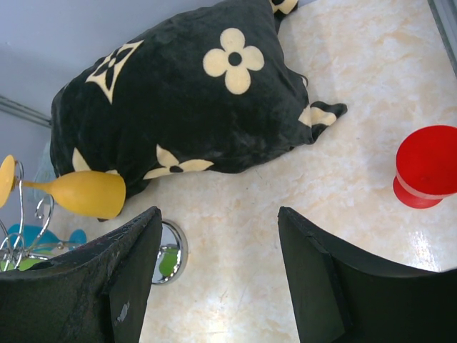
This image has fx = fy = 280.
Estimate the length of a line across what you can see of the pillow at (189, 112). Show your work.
Physical size ≈ 29.2 cm
Opposite edges: (156, 26), (212, 170)
Apparent size = √((212 − 156)² + (170 − 26)²) = 155 px
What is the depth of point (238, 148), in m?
0.521
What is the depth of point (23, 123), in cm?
94.6
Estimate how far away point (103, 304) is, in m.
0.076
